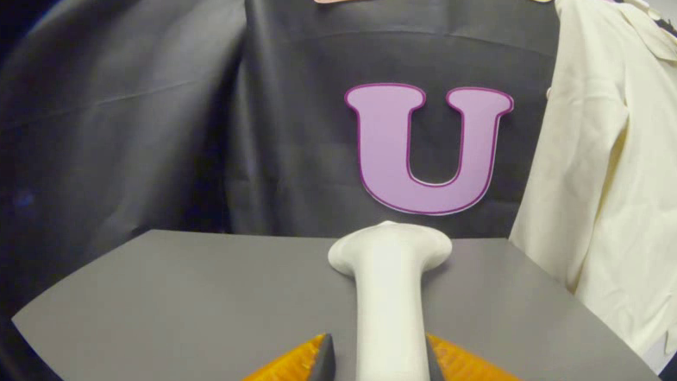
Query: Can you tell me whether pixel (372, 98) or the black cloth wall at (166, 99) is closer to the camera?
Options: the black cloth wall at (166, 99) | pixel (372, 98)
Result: the black cloth wall at (166, 99)
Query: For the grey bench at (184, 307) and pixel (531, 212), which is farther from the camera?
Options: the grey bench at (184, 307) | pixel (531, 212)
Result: pixel (531, 212)
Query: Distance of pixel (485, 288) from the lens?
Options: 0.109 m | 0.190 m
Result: 0.190 m
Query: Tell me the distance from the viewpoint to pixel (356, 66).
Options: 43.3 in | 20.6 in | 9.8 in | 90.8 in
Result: 20.6 in
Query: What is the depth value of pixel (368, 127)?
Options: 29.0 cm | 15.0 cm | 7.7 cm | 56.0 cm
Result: 56.0 cm
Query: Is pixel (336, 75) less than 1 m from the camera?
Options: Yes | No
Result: Yes
